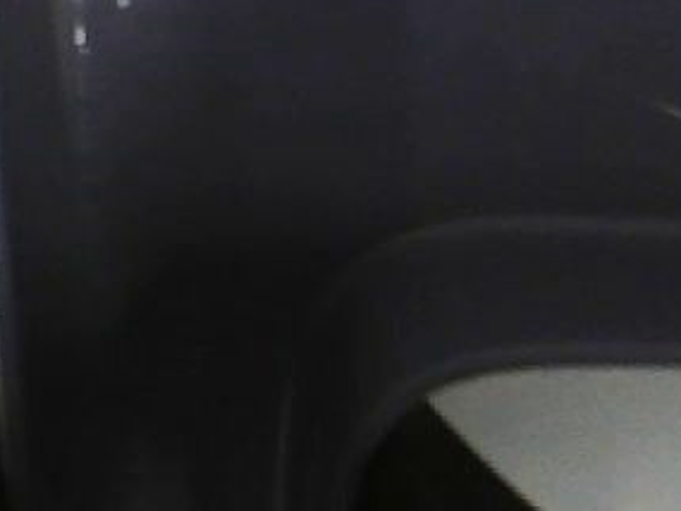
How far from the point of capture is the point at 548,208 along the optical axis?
0.112 meters

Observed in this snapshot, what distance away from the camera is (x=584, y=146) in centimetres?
10.9

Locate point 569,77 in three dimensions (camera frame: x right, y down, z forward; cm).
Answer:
(2.0, -1.6, 10.6)

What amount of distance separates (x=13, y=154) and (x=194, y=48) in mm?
20

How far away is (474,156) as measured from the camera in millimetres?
109

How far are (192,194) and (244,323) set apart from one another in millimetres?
14

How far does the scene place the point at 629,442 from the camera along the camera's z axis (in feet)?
0.404

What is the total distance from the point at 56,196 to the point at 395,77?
0.033m

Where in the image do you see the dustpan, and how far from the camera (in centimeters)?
(201, 213), 11.0 centimeters

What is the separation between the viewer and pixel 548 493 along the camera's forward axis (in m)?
0.125

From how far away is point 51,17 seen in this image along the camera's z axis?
101mm

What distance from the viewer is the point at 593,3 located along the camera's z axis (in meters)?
0.104

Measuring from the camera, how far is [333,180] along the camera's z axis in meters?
0.109

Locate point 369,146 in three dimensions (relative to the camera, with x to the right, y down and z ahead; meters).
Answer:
(0.003, -0.010, 0.108)

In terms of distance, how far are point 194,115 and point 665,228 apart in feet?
0.144
